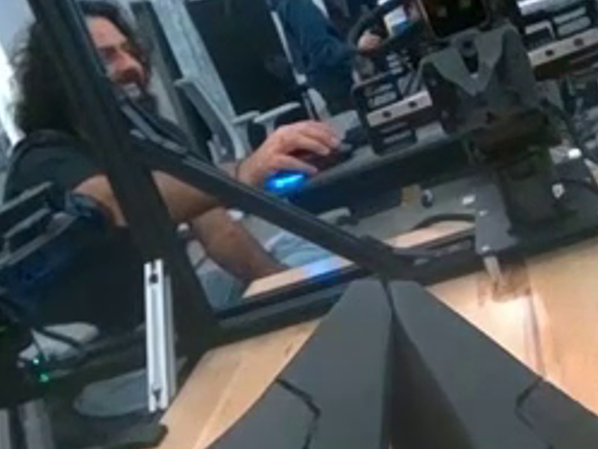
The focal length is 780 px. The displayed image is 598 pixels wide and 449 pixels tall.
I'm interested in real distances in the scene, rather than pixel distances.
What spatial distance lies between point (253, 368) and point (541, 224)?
29.9 cm

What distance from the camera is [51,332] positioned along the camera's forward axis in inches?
35.60

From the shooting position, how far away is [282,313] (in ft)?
2.613

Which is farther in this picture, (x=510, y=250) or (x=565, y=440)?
(x=510, y=250)

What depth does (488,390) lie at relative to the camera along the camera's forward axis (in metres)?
0.073

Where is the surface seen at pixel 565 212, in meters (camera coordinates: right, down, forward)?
(0.246, -0.011, 0.715)

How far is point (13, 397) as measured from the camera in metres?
0.901

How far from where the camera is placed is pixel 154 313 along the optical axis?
776mm

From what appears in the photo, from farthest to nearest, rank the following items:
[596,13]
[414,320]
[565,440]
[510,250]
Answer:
[510,250] → [596,13] → [414,320] → [565,440]

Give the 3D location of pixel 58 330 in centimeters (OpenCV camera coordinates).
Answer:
(-27.5, 12.0, 90.6)

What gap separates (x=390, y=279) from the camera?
0.752 metres

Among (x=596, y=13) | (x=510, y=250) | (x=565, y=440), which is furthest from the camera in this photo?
(x=510, y=250)

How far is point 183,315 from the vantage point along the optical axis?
810mm

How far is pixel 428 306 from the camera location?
95 millimetres

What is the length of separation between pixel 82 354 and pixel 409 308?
0.869 meters

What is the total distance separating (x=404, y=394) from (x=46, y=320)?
867mm

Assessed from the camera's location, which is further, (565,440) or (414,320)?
(414,320)

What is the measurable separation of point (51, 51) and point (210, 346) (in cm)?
33.5

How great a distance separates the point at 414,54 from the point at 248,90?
4.343 metres

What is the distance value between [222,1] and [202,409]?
4399 millimetres

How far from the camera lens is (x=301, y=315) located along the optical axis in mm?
791

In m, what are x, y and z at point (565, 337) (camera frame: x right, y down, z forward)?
(0.189, 0.080, 0.554)
